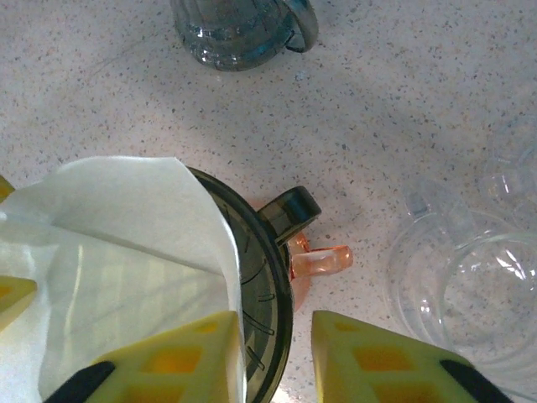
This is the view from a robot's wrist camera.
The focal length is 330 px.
A curtain drawn across the picture starting from the right side would cover which first, the orange cup or the grey jug? the orange cup
Moving the center of a region of interest from the orange cup over to the grey jug, is the horizontal move to the right or left? left
